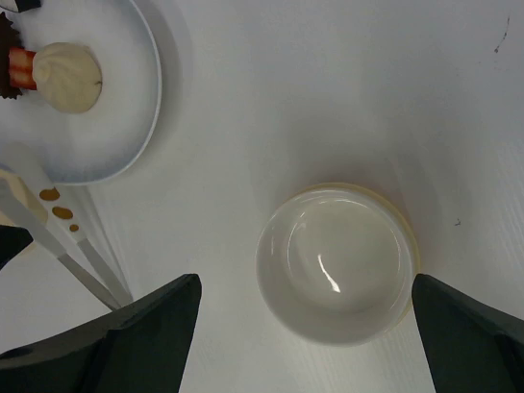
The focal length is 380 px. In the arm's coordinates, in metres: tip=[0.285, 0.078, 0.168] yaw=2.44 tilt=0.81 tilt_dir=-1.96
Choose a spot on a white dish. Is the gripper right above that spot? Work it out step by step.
White dish: pixel (338, 257)
Spot straight below the gripper: (367, 239)
Gap right in the image: about -0.022 m
Gap up in the image: about -0.014 m
Image right, in the arm's axes = (cos(yaw), sin(yaw)) = (cos(2.44), sin(2.44)) = (-0.764, 0.645)
Image up, in the arm's axes = (-sin(yaw), cos(yaw)) = (-0.645, -0.764)
Move = gap right * image right + gap up * image up = -0.022 * (-0.764, 0.645) + (-0.014) * (-0.645, -0.764) = (0.026, -0.003) m
Target = tip + move = (0.285, 0.078) + (0.026, -0.003) = (0.311, 0.075) m
Length of the move = sqrt(0.026^2 + (-0.003)^2) = 0.026 m
Lined up (within 0.02 m)? 0.026 >= 0.02, so no
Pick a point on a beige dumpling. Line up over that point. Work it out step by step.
Beige dumpling: pixel (67, 77)
Spot straight below the gripper: (367, 239)
Gap right in the image: about -0.257 m
Gap up in the image: about 0.139 m
Image right, in the arm's axes = (cos(yaw), sin(yaw)) = (cos(2.44), sin(2.44)) = (-0.764, 0.645)
Image up, in the arm's axes = (-sin(yaw), cos(yaw)) = (-0.645, -0.764)
Move = gap right * image right + gap up * image up = -0.257 * (-0.764, 0.645) + 0.139 * (-0.645, -0.764) = (0.107, -0.272) m
Target = tip + move = (0.285, 0.078) + (0.107, -0.272) = (0.392, -0.194) m
Length of the move = sqrt(0.107^2 + (-0.272)^2) = 0.292 m
Lined up before the move (within 0.02 m)? 0.292 >= 0.02, so no
